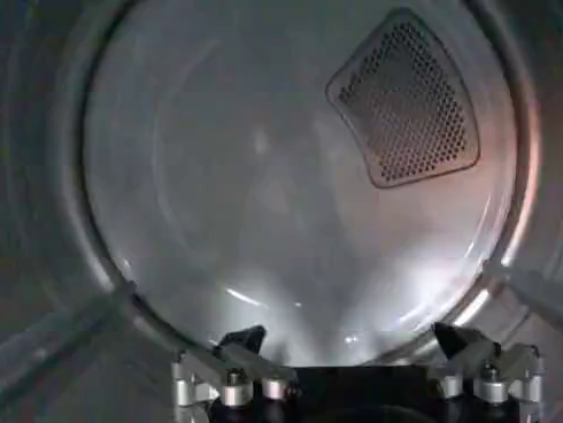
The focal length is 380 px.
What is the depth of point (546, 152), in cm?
49.0
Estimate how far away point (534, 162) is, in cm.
50.8
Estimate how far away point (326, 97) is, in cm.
53.4
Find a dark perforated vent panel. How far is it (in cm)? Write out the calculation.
Pixel: (405, 100)
Edges: (367, 37), (441, 173)
Span in the image = √((441 - 367)² + (173 - 37)²) = 155 px
True span ≈ 21.6 cm
Distance from the camera = focal length · true span / span in the image = 380 · 21.6 / 155 = 53.0 cm
